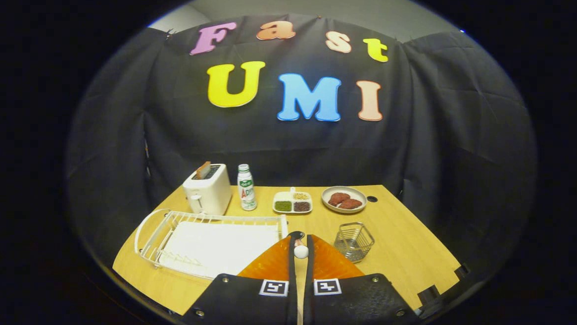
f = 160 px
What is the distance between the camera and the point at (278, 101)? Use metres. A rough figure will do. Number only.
0.82

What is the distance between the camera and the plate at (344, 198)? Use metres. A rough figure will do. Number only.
0.63

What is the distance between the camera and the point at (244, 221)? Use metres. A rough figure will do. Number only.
0.50

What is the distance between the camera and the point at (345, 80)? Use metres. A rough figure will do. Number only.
0.82

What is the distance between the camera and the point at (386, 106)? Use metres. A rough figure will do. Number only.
0.87

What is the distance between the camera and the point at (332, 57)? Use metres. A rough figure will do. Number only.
0.77

